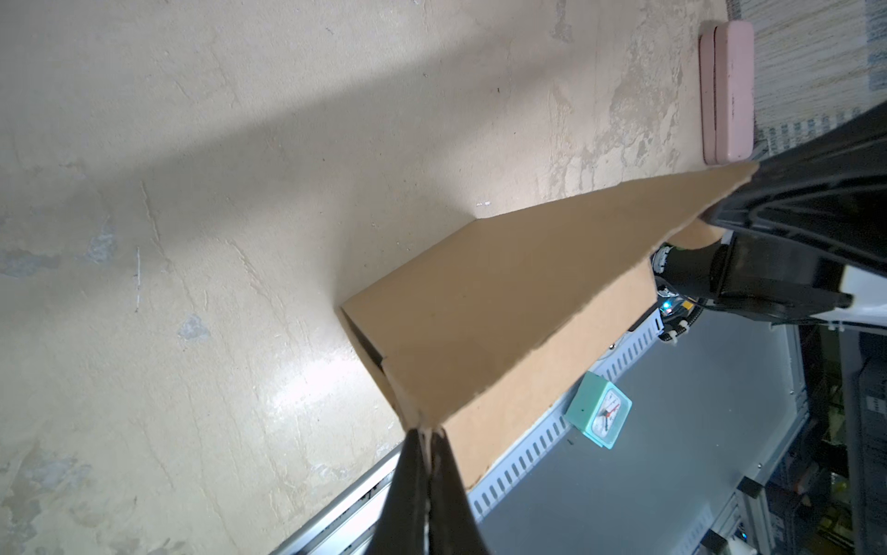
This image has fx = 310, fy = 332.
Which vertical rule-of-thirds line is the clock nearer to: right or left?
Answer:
right
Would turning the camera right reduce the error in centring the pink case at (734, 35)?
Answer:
yes
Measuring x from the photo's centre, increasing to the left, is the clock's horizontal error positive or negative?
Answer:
negative
